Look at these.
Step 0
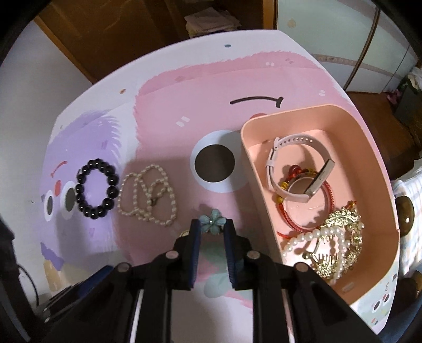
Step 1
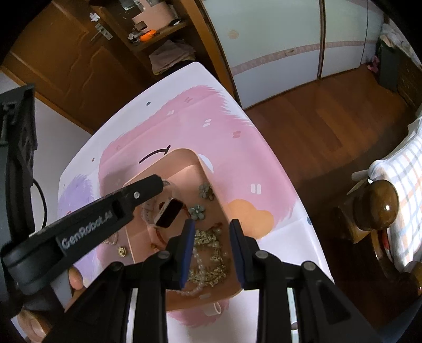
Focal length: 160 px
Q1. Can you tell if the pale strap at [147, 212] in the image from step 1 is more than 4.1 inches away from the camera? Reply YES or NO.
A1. YES.

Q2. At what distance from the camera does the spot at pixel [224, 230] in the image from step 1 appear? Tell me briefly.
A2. It's about 7.2 inches away.

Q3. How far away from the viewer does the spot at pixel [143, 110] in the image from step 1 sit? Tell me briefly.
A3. Depth: 13.0 inches.

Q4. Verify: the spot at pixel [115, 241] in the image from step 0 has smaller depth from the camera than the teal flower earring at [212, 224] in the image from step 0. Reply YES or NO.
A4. NO.

